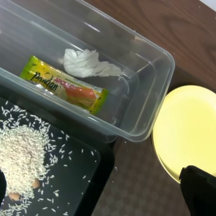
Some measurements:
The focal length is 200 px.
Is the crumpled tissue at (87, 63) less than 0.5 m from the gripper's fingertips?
Yep
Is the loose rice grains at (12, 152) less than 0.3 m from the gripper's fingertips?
Yep
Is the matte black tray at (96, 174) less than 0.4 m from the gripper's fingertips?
Yep
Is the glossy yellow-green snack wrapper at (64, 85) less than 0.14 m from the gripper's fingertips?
Nope
